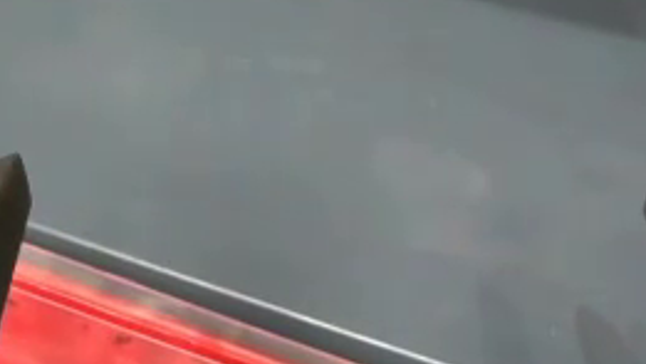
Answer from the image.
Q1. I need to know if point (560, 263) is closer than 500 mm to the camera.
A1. yes

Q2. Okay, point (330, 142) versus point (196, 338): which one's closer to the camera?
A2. point (196, 338)

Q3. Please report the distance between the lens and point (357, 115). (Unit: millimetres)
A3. 223 mm

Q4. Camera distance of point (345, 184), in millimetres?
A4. 208 mm

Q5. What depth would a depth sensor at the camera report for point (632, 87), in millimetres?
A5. 237 mm

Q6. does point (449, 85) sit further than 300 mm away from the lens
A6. no

